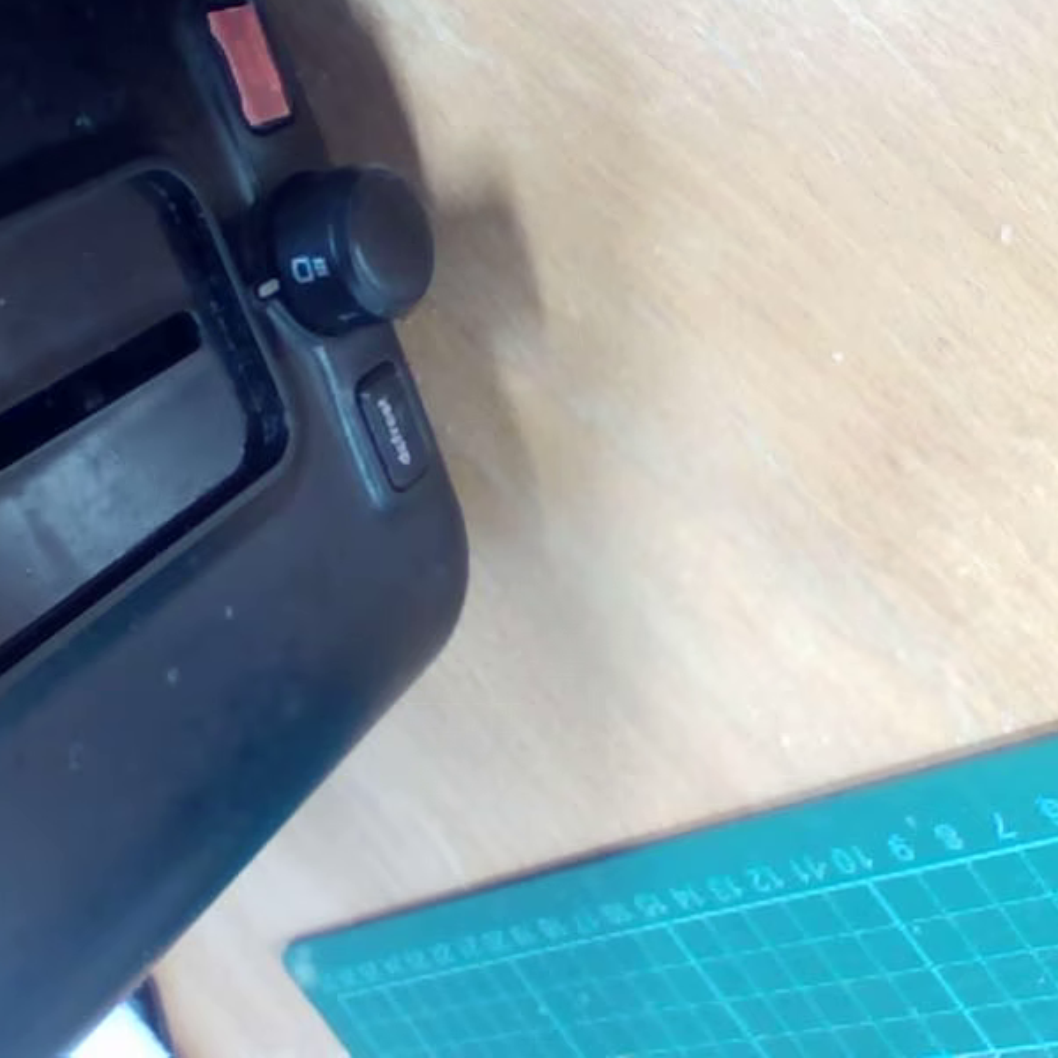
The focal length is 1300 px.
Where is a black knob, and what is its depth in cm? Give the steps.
Location: (348, 212)
Endpoints: (339, 170), (367, 321)
Apparent size = √((367 − 339)² + (321 − 170)²) = 154 px
True size ≈ 3.2 cm
Depth = focal length × true size / apparent size = 1300 × 3.2 / 154 = 27.0 cm
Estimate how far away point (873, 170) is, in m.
0.273
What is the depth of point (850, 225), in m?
0.280
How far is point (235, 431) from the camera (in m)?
0.269
